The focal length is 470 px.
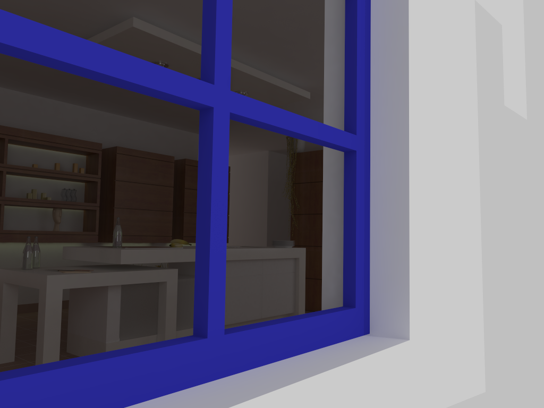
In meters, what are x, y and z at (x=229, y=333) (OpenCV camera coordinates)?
(-0.06, 0.18, 0.64)

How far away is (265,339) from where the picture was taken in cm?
70

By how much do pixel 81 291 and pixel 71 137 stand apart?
2.92 metres

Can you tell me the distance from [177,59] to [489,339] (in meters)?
3.35

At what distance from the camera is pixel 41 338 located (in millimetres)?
2858

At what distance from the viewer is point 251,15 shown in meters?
3.40

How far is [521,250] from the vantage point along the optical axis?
161 centimetres

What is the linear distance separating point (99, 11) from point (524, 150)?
2.99 m

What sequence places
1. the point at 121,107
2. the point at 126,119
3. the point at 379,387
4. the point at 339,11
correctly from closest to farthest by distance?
the point at 379,387
the point at 339,11
the point at 121,107
the point at 126,119

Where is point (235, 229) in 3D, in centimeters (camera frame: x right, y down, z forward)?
(-71, 50, 912)

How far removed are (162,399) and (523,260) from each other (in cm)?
146

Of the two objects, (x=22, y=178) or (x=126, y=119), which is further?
(x=126, y=119)

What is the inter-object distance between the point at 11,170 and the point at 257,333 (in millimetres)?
5032

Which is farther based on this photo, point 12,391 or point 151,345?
point 151,345

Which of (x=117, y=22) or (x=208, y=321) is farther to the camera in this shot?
(x=117, y=22)

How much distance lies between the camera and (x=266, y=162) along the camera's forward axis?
871 cm

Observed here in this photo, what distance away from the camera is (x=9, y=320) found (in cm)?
329

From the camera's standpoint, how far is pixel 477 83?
1282 mm

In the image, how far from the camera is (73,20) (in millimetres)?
3536

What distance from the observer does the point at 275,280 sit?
14.9ft

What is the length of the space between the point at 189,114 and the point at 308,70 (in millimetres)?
2238

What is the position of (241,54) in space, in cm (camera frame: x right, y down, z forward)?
(-26, -131, 415)

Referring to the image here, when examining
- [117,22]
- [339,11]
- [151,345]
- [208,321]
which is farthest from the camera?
[117,22]
